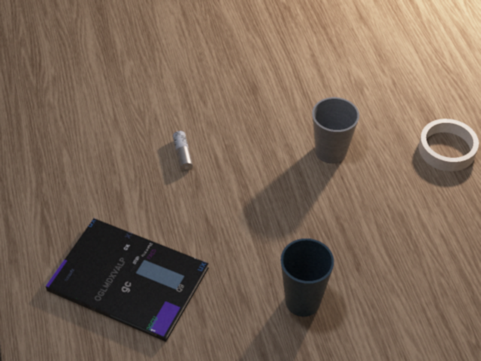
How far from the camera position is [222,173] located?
135.2 cm

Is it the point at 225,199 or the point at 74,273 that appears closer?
the point at 74,273

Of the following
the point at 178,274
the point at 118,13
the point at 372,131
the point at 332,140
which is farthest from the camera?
the point at 118,13

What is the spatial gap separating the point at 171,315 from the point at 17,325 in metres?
0.216

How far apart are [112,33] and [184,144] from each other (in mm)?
322

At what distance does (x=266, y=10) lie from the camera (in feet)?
5.244

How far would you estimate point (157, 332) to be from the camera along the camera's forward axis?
1161 mm

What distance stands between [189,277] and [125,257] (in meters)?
0.100

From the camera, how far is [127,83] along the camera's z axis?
1.480 meters

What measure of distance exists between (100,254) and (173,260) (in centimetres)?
10.9

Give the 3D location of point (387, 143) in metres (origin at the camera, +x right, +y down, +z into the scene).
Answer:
(0.241, -0.061, 1.391)

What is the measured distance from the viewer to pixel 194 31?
156.2 centimetres

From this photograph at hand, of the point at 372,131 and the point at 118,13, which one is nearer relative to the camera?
the point at 372,131

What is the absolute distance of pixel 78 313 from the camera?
1.194 metres

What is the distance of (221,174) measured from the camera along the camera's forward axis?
1.351m

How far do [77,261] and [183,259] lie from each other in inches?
6.11

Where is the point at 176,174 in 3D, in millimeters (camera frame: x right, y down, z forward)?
(-101, -9, 1351)

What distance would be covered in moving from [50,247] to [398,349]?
52.6 centimetres

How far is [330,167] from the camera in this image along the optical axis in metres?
1.360

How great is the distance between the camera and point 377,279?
122.8 centimetres

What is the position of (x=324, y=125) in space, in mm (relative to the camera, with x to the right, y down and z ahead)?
(135, -88, 1367)

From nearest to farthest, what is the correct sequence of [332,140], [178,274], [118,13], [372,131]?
1. [178,274]
2. [332,140]
3. [372,131]
4. [118,13]

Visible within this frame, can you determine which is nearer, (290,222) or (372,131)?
(290,222)
